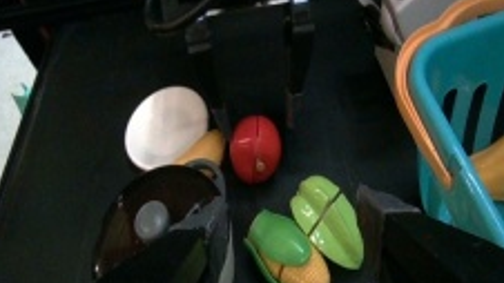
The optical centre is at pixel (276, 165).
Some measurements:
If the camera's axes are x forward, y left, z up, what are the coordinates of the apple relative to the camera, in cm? (35.6, 1.9, 1.5)
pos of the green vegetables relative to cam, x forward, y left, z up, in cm (31.3, -3.7, -4.3)
